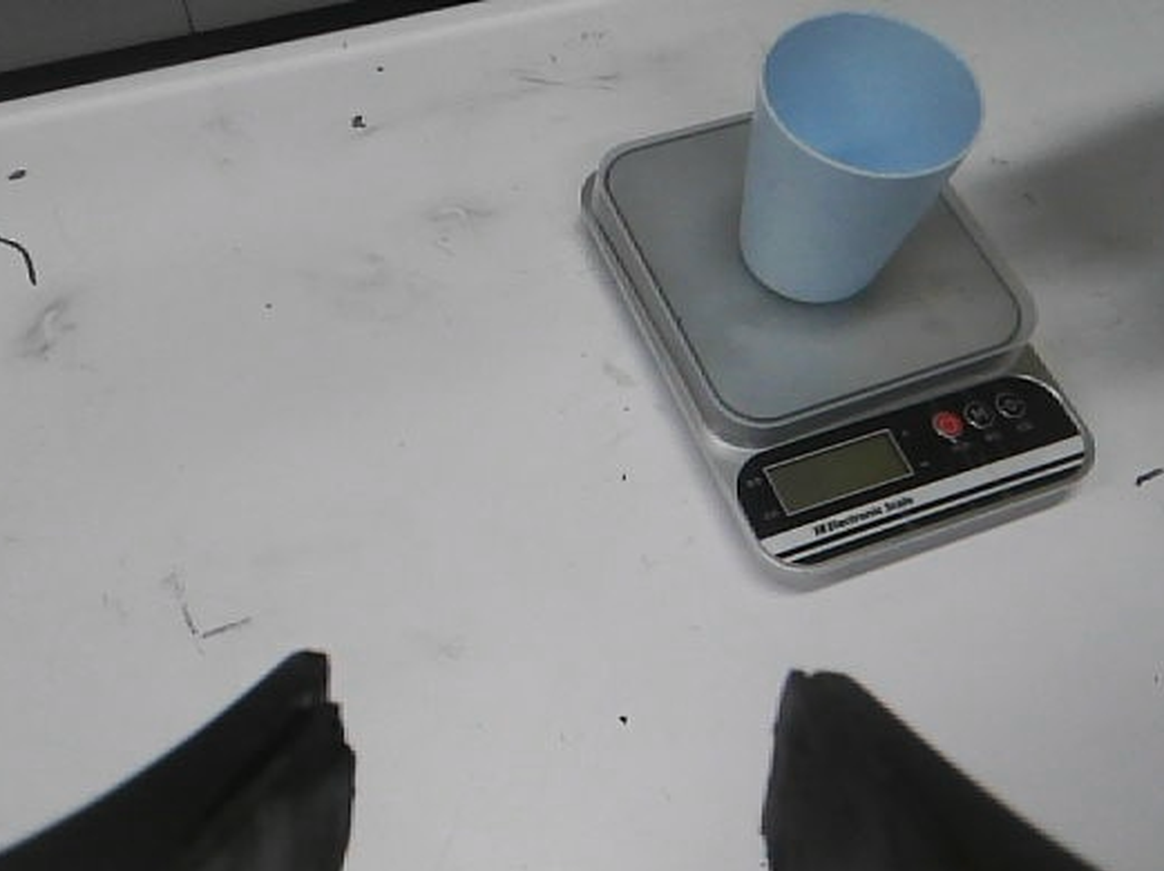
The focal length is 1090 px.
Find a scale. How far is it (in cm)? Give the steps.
Pixel: (876, 425)
Opposite edges: (677, 404), (991, 247)
Size in the image = √((991 − 677)² + (404 − 247)²) = 351 px
True size ≈ 14.8 cm
Depth = focal length × true size / size in the image = 1090 × 14.8 / 351 = 46.0 cm
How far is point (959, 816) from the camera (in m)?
0.088
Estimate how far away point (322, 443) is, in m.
0.425
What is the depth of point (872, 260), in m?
0.401
